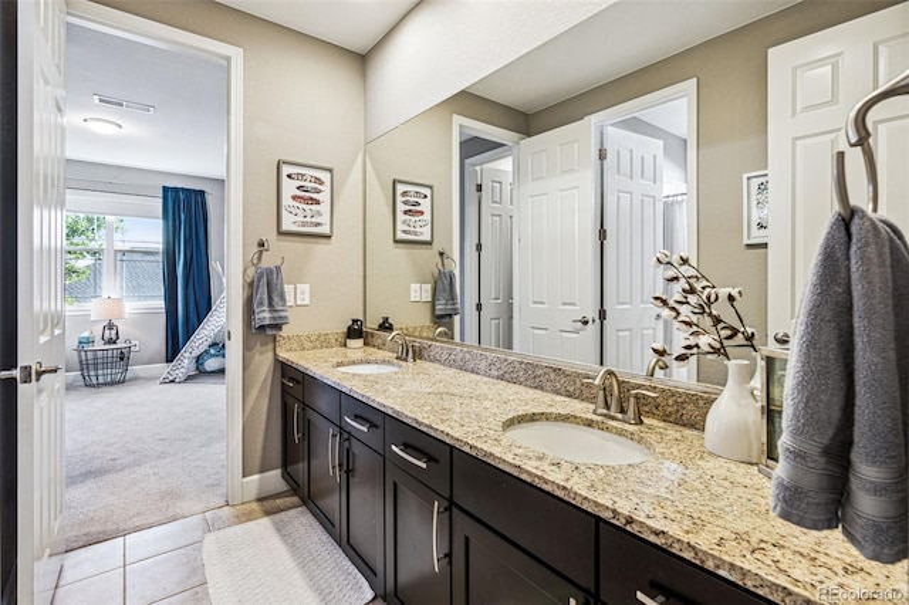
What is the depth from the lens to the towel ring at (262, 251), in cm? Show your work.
Opposite edges: (250, 258), (285, 258)
Physical span across the line of sight ≈ 19.9 cm
Span in the image = 285 − 250 = 35 px
Focal length ≈ 450 px
Depth = focal length × physical span / span in the image = 450 × 19.9 / 35 = 255.9 cm
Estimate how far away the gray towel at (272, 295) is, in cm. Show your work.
Opposite edges: (268, 265), (270, 333)
Physical span across the line of sight ≈ 37.2 cm
Span in the image = √((270 − 268)² + (333 − 265)²) = 68 px
Depth = focal length × physical span / span in the image = 450 × 37.2 / 68 = 246.2 cm
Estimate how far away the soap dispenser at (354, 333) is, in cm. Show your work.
Opposite edges: (354, 318), (354, 348)
Physical span across the line of sight ≈ 18.9 cm
Span in the image = 348 − 318 = 30 px
Depth = focal length × physical span / span in the image = 450 × 18.9 / 30 = 283.5 cm
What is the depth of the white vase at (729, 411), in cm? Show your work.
Opposite edges: (736, 359), (733, 460)
Physical span across the line of sight ≈ 23.8 cm
Span in the image = √((736 − 733)² + (460 − 359)²) = 101 px
Depth = focal length × physical span / span in the image = 450 × 23.8 / 101 = 106.0 cm
